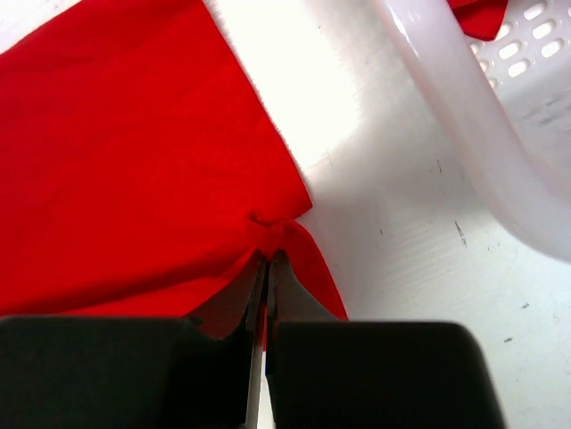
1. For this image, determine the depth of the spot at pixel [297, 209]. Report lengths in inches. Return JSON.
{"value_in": 7.5}
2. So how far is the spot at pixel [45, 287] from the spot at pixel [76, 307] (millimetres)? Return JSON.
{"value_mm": 23}
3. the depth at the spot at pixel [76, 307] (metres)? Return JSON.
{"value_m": 0.219}
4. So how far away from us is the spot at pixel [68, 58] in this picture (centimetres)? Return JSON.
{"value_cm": 18.6}
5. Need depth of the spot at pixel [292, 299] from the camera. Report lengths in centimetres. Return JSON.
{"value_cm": 9.1}
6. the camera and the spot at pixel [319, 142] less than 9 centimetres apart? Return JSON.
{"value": false}
